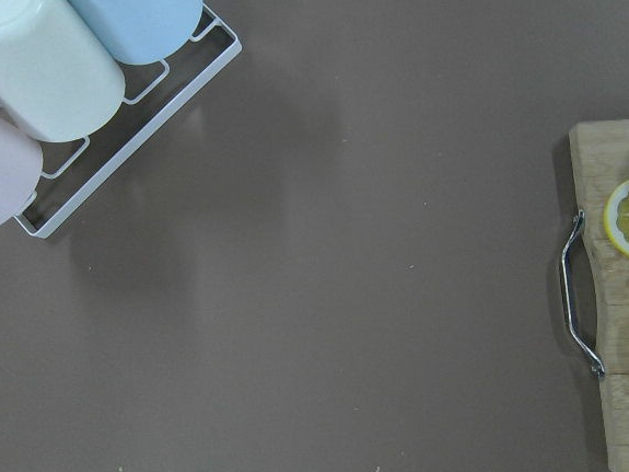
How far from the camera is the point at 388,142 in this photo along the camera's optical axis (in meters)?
0.39

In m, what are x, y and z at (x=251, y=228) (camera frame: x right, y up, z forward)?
(-0.049, 0.006, 0.395)

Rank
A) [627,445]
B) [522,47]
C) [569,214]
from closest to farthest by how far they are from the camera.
[627,445] < [569,214] < [522,47]

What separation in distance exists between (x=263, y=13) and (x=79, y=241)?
239mm

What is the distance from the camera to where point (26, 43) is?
10.62 inches

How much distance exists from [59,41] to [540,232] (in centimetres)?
33.3

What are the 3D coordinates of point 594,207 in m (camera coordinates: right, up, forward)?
(0.194, 0.020, 0.351)

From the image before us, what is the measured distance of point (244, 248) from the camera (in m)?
0.39

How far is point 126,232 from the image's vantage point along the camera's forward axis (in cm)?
40.7

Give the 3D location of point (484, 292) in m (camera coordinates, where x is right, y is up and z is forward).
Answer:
(0.122, -0.041, 0.366)

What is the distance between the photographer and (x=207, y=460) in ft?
1.22

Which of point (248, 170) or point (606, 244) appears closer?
point (606, 244)

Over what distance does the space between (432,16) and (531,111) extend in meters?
0.11

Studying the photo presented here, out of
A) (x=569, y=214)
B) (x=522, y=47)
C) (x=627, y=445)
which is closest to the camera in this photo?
(x=627, y=445)

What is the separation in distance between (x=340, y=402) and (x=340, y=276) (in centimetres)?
9.1

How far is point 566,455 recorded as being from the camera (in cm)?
34.2

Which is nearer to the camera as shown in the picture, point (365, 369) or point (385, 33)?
point (365, 369)

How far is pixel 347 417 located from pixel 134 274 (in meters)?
0.20

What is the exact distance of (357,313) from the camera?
37.5cm

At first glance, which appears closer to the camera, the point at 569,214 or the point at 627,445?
the point at 627,445

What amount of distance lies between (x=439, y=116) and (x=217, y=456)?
30.3cm

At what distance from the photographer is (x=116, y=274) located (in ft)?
1.32

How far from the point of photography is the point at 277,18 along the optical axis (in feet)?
1.38
